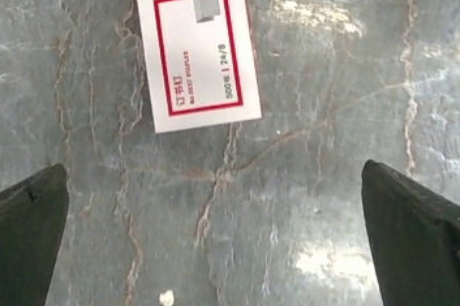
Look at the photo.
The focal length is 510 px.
### What's the distance from my viewpoint to the white label?
Roughly 182 mm from the viewpoint.

### What's the left-right separation from the fingertips to the white label?
Something like 5 mm left.

